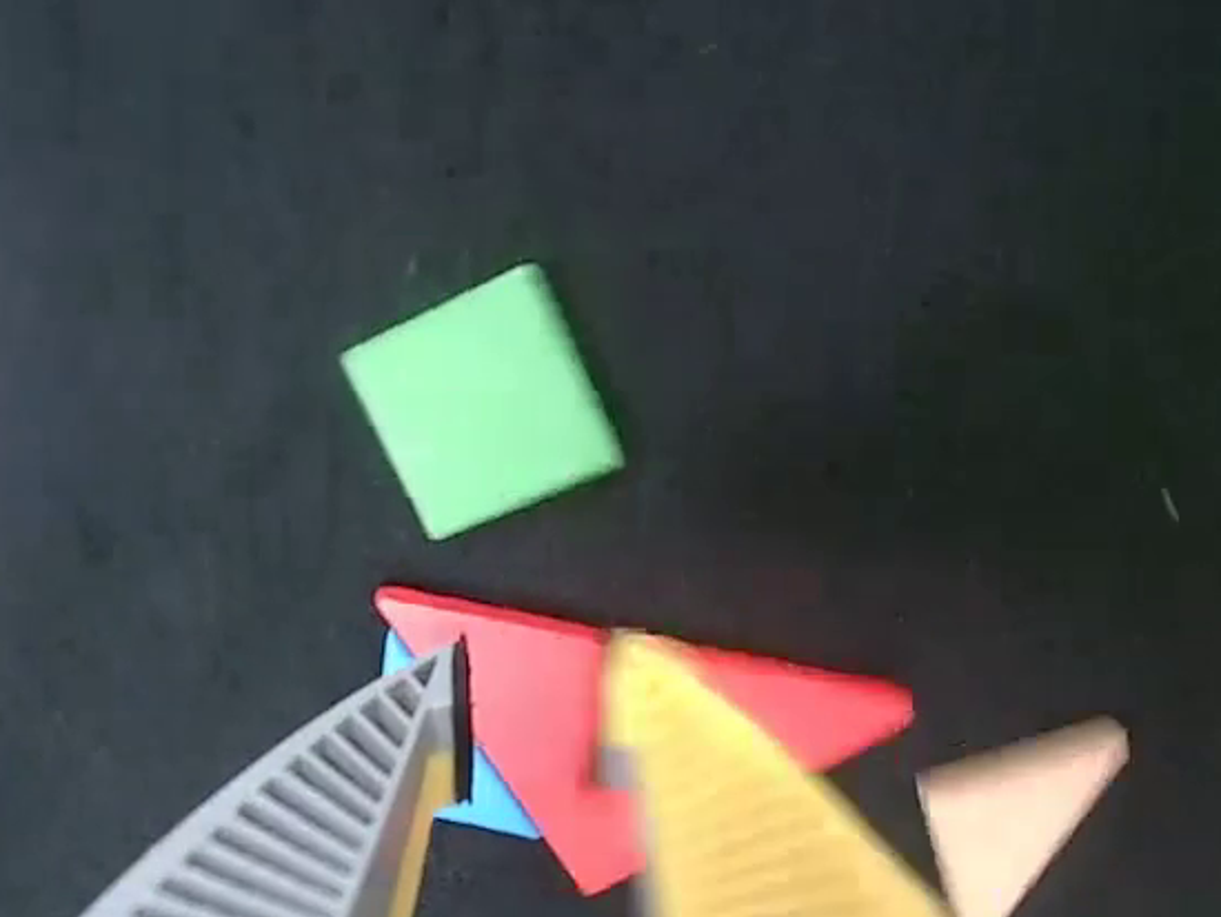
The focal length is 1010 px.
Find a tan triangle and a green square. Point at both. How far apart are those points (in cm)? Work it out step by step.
Tan triangle: pixel (1017, 802), depth ~ 18.3 cm
Green square: pixel (478, 400), depth ~ 16.8 cm
Offset in the image plane ~ 12.0 cm
Depth offset = 18.3 - 16.8 = 1.5 cm
Straight-line distance = sqrt(offset in the image plane**2 + depth offset**2) = sqrt(12.0**2 + 1.5**2) = 12.1 cm
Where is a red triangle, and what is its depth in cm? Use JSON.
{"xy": [806, 707], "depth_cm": 17.7}
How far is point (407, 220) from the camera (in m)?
0.169
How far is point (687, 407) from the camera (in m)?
0.172
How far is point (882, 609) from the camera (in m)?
0.177
